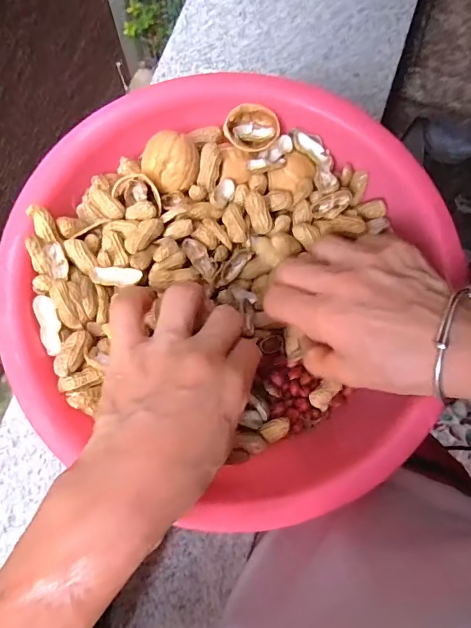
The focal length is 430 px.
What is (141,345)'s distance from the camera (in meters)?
0.214

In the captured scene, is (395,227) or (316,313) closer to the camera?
(316,313)

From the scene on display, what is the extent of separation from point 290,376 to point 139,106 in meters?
0.207

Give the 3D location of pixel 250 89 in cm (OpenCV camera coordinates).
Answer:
(1.0, -14.7, 28.6)

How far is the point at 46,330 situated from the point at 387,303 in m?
0.191

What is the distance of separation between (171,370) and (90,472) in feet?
0.187

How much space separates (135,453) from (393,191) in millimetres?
219

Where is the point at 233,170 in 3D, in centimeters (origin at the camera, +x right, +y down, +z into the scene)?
(-0.2, -9.5, 28.7)

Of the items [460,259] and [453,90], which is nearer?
[460,259]

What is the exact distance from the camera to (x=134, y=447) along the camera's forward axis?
0.189 metres

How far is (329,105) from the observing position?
0.922 ft

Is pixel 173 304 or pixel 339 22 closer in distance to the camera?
pixel 173 304

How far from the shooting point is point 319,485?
233 millimetres

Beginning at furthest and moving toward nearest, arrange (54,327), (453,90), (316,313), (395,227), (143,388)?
1. (453,90)
2. (395,227)
3. (54,327)
4. (316,313)
5. (143,388)

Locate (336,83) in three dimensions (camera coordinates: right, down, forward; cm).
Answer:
(8.7, -19.8, 37.6)

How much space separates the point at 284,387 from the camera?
306mm

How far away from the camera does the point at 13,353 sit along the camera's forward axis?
0.772 ft

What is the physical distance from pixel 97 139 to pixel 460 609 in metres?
0.303

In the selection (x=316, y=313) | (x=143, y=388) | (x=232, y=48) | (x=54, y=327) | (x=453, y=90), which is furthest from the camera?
(x=453, y=90)

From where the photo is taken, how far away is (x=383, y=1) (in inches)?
15.39

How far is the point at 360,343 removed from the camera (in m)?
0.224

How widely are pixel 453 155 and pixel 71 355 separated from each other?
2.616ft

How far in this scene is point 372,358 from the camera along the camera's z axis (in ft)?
0.736
